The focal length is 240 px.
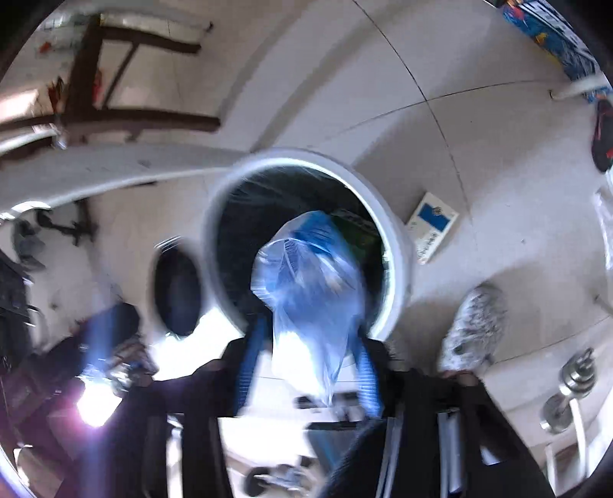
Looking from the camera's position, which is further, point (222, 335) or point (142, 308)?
point (142, 308)

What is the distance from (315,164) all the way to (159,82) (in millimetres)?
931

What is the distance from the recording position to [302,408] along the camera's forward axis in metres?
0.672

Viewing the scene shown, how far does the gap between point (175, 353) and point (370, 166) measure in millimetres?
1277

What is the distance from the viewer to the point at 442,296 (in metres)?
0.422

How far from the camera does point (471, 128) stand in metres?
0.302

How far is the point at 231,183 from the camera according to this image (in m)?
0.243

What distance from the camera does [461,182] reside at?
0.346 meters

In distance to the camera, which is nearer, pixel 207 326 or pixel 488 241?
pixel 488 241

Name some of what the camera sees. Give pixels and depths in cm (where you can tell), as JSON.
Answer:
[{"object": "wooden chair", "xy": [153, 119], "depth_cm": 36.5}, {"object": "blue-and-white pack", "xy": [431, 232], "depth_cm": 38.9}, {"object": "bag", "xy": [310, 291]}]

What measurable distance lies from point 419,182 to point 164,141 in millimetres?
810

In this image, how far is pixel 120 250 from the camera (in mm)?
1086

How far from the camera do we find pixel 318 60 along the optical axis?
377mm

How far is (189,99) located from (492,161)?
81.9 cm

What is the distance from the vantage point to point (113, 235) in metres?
1.100

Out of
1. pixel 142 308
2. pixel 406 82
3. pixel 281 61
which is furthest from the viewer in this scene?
pixel 142 308

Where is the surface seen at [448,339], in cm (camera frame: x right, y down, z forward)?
(28.9, 15.7, 39.2)

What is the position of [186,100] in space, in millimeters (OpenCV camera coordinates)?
(-376, -512, 560)
